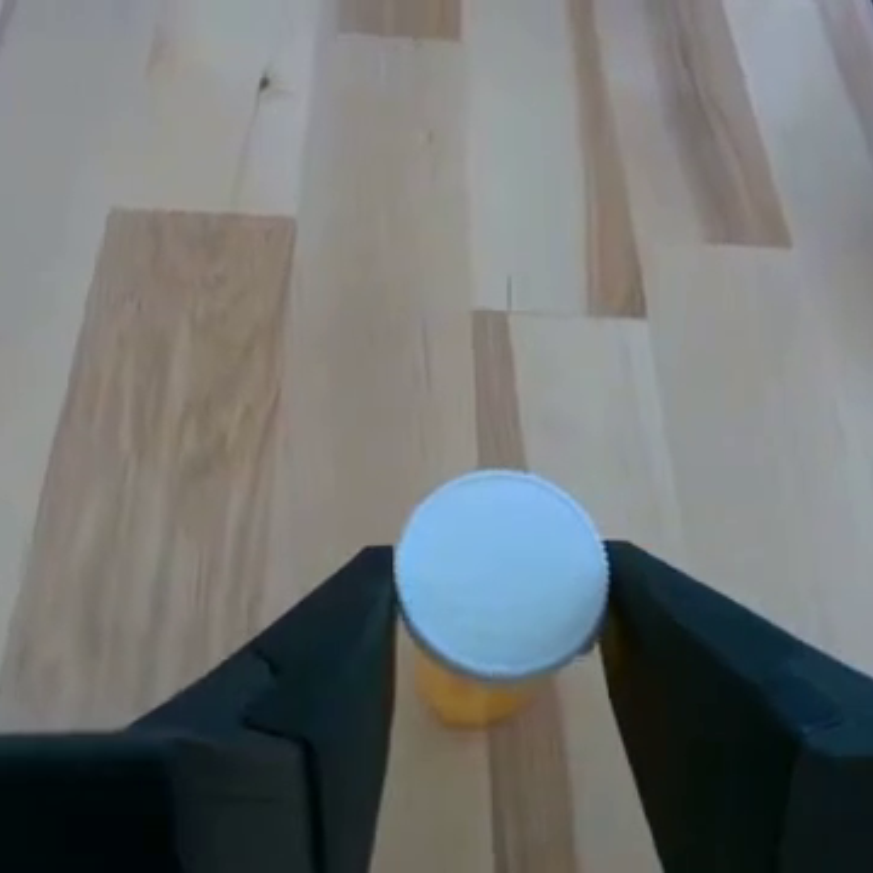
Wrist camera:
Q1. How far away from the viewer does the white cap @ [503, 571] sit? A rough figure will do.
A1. It's 9 centimetres away.

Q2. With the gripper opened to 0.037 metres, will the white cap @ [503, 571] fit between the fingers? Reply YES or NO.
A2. YES.

